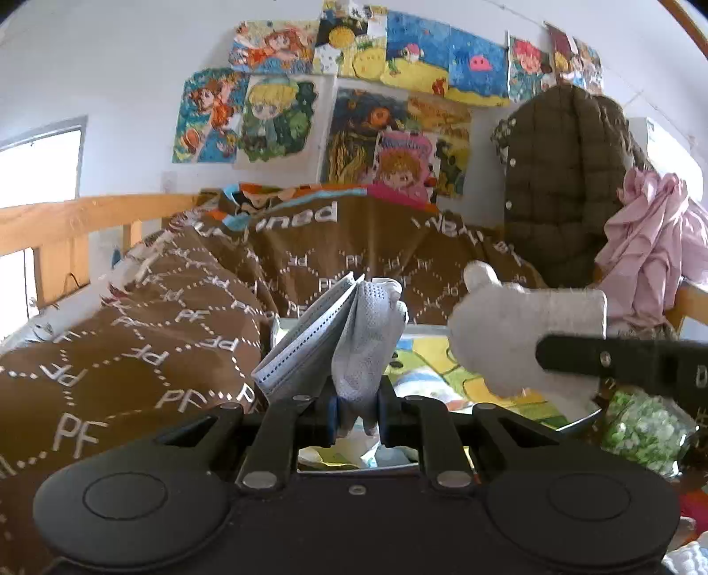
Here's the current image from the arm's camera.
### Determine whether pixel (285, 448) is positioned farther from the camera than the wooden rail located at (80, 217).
nope

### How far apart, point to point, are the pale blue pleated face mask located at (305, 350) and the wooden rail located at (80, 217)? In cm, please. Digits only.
45.6

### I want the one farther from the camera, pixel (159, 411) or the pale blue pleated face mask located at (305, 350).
pixel (159, 411)

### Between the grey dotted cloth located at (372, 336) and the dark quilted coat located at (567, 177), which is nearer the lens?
grey dotted cloth

